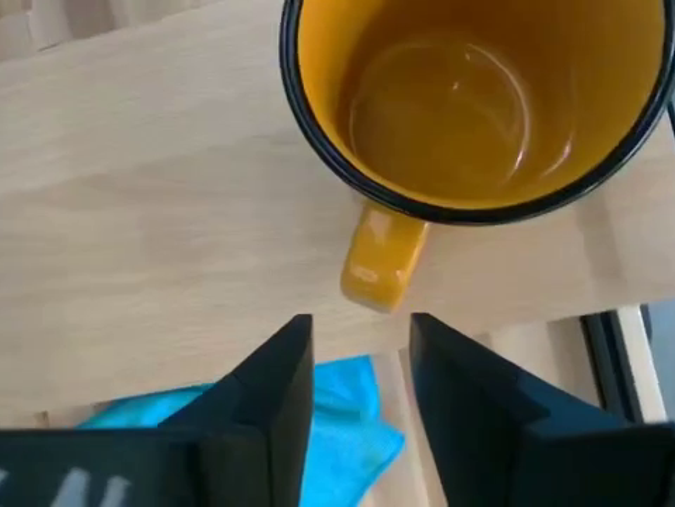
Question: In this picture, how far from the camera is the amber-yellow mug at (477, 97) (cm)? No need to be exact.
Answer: Its depth is about 21 cm.

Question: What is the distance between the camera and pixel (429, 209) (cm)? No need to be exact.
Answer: Roughly 13 cm from the viewpoint.

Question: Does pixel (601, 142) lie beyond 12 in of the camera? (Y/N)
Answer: N

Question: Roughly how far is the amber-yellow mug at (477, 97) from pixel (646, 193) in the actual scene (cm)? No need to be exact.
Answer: The distance is about 9 cm.

